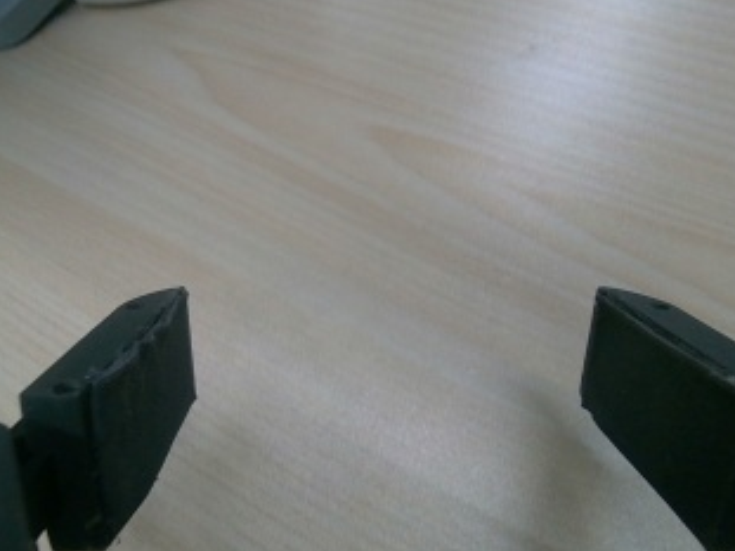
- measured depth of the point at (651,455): 0.081m
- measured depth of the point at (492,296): 0.134m
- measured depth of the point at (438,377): 0.123m
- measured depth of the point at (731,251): 0.144m
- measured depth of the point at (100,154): 0.158m
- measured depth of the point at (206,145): 0.161m
